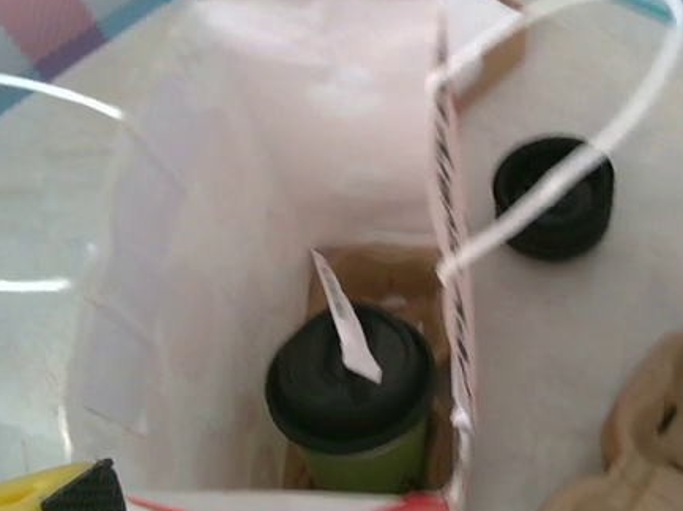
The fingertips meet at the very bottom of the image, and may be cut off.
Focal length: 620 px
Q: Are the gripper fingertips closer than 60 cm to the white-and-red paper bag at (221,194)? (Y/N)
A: Y
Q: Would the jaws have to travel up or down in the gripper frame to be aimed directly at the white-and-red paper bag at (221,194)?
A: down
